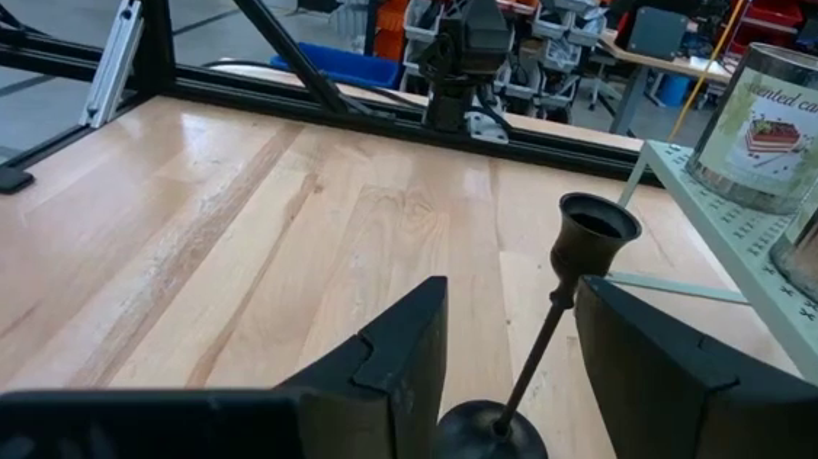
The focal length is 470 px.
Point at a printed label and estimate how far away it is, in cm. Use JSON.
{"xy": [783, 122], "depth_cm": 26.6}
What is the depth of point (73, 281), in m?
0.31
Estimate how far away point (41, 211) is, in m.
0.36
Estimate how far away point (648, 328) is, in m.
0.08
